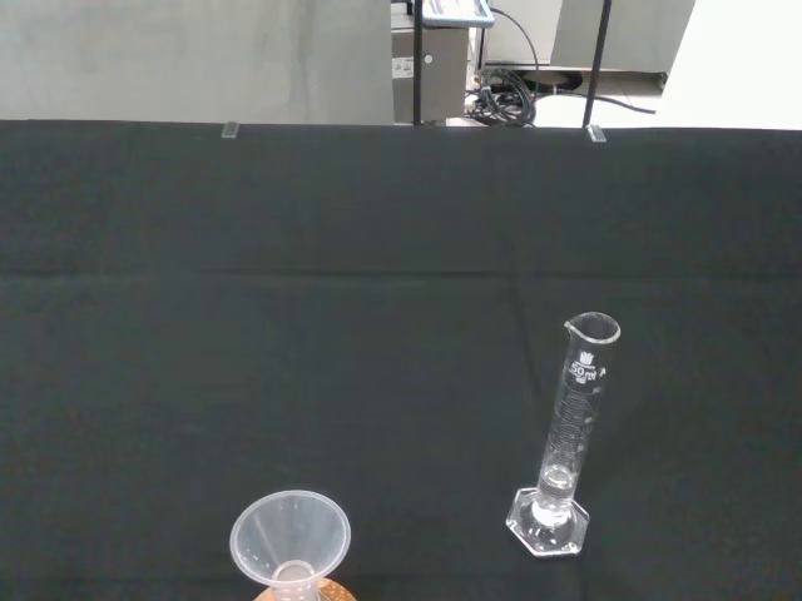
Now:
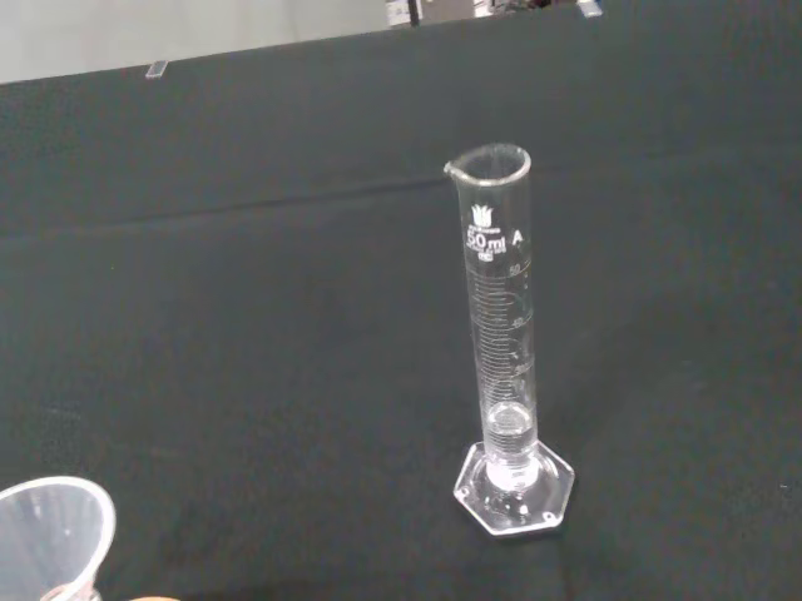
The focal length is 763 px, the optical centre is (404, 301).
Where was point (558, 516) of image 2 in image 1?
[578, 546]
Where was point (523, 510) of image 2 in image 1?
[554, 540]
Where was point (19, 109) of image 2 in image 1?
[111, 149]
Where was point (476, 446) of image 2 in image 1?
[521, 491]
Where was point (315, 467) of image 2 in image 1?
[403, 493]
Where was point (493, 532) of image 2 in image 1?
[534, 553]
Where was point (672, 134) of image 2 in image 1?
[657, 262]
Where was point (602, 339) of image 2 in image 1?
[606, 421]
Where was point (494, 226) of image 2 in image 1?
[592, 364]
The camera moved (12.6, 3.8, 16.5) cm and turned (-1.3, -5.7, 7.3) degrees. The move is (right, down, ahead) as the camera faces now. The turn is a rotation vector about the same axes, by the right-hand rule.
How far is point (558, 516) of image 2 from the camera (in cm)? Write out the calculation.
Match in image 1: (578, 546)
Lens distortion: small
Corrected for the turn = (578, 546) rotated by (1.3, 5.7, -7.3) degrees = (688, 505)
Disparity in x = 688 − 558 = 130 px
Pixels from centre = 688 − 404 = 284 px
Depth = (focal length × move right − pixels from centre × move ahead) ÷ disparity = (763 × 12.6 − 284 × 16.5) ÷ 130 = (9613.8 − 4686) ÷ 130 = 4927.8 ÷ 130 = 37.9 cm
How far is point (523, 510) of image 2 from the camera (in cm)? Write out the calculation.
Match in image 1: (554, 540)
Lens distortion: small
Corrected for the turn = (554, 540) rotated by (1.3, 5.7, -7.3) degrees = (662, 501)
Disparity in x = 662 − 523 = 139 px
Pixels from centre = 662 − 404 = 258 px
Depth = (focal length × move right − pixels from centre × move ahead) ÷ disparity = (763 × 12.6 − 258 × 16.5) ÷ 139 = (9613.8 − 4257) ÷ 139 = 5356.8 ÷ 139 = 38.5 cm
